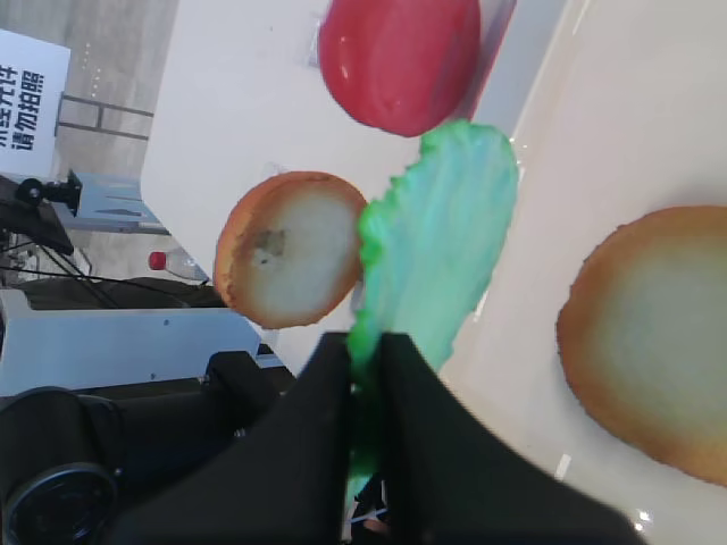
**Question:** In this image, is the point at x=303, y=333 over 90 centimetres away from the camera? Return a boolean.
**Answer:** false

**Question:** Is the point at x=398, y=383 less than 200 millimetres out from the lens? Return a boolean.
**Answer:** true

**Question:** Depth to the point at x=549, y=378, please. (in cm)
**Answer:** The camera is 25.5 centimetres from the point at x=549, y=378.

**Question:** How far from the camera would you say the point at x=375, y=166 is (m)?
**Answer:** About 0.354 metres from the camera.

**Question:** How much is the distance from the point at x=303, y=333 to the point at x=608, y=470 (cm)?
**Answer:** roughly 22.5 centimetres

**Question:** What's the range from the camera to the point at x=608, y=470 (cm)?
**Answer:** 23.3 centimetres from the camera.

